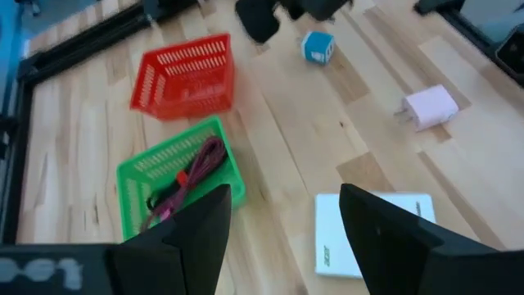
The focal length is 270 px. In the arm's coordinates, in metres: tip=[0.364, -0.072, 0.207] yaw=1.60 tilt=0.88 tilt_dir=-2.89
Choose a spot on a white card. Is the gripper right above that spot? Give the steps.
White card: at (334, 236)
Going straight down, the gripper lands at: (324, 256)
Error right in the picture ≈ 0.013 m
Error up in the picture ≈ 0.020 m
Picture right, in the arm's axes = (cos(yaw), sin(yaw)) = (cos(1.60), sin(1.60)) = (-0.029, 1.000)
Picture up, in the arm's axes = (-sin(yaw), cos(yaw)) = (-1.000, -0.029)
Move = error right * picture right + error up * picture up = 0.013 * (-0.029, 1.000) + 0.020 * (-1.000, -0.029) = (-0.020, 0.012) m
Target = tip + move = (0.364, -0.072) + (-0.020, 0.012) = (0.344, -0.060) m
Distance to move = sqrt((-0.020)^2 + 0.012^2) = 0.023 m
Lined up (within 0.02 m)? 0.023 >= 0.02, so no
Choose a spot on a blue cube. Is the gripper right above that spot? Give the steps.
Blue cube: at (317, 46)
Going straight down, the gripper lands at: (324, 256)
Error right in the picture ≈ 0.023 m (measured in the arm's xy plane; from this camera angle, the point appears left of the landing spot)
Error up in the picture ≈ 0.273 m
Picture right, in the arm's axes = (cos(yaw), sin(yaw)) = (cos(1.60), sin(1.60)) = (-0.029, 1.000)
Picture up, in the arm's axes = (-sin(yaw), cos(yaw)) = (-1.000, -0.029)
Move = error right * picture right + error up * picture up = 0.023 * (-0.029, 1.000) + 0.273 * (-1.000, -0.029) = (-0.274, 0.015) m
Target = tip + move = (0.364, -0.072) + (-0.274, 0.015) = (0.090, -0.057) m
Distance to move = sqrt((-0.274)^2 + 0.015^2) = 0.274 m
Lined up (within 0.02 m)? 0.274 >= 0.02, so no
